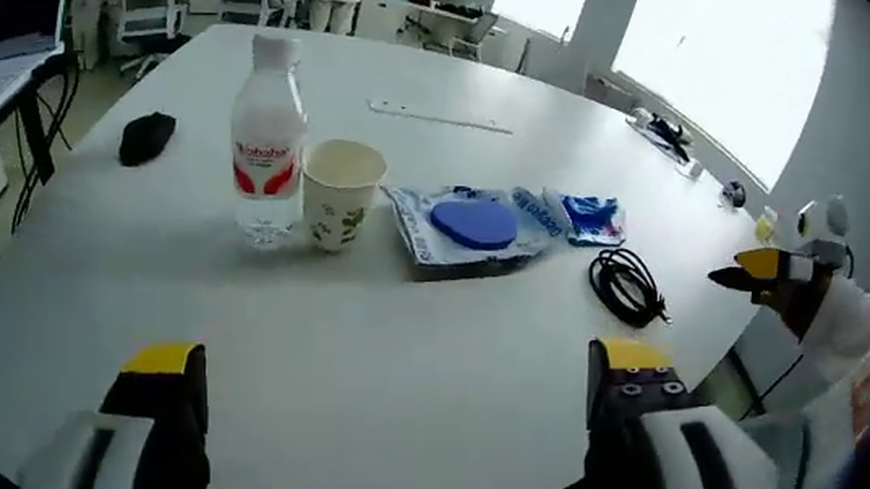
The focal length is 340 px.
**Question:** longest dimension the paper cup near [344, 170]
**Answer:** ~9.2 centimeters.

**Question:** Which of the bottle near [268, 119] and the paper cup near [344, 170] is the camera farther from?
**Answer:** The paper cup.

